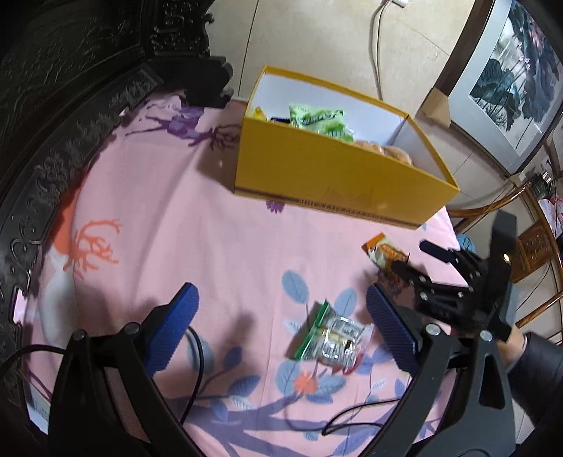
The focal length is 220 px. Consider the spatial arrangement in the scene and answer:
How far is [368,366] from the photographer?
0.647 feet

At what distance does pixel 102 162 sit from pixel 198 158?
0.550ft

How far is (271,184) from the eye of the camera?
269 millimetres

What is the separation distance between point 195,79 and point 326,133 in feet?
1.042

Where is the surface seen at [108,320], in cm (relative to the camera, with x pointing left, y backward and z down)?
(17.8, -15.3, 10.0)

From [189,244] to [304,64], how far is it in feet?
1.479

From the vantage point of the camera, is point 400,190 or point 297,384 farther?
point 400,190

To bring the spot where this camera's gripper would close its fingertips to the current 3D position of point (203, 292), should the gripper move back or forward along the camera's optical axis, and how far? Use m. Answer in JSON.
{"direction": "forward", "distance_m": 0.078}

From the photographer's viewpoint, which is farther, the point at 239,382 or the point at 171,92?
the point at 171,92

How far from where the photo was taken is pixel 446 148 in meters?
0.538

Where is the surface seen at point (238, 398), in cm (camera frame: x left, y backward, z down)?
(4.1, -15.5, 16.9)

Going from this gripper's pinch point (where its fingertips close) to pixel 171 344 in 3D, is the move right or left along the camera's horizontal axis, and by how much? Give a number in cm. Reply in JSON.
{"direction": "left", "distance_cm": 4.9}

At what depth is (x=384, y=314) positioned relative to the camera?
0.091m

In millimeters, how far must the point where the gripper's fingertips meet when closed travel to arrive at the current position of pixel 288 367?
123

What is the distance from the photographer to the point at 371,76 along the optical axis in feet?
1.322

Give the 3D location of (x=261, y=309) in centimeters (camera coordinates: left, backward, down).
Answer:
(2.0, -21.4, 9.0)

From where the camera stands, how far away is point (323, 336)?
0.630ft

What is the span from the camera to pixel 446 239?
35.4 cm

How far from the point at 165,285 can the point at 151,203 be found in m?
0.115

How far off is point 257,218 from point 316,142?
121mm

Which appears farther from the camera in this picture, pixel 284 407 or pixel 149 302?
pixel 149 302

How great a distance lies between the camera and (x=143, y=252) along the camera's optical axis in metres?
0.211

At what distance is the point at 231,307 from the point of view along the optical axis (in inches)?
8.17

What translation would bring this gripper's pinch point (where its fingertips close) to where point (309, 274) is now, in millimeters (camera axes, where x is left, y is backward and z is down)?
(-33, -120, 25)

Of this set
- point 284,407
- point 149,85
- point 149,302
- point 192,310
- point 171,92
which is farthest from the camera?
point 171,92

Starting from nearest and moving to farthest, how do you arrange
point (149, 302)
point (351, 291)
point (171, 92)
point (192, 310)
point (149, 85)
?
point (192, 310) → point (149, 302) → point (351, 291) → point (149, 85) → point (171, 92)

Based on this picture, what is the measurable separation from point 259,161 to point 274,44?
34.6 centimetres
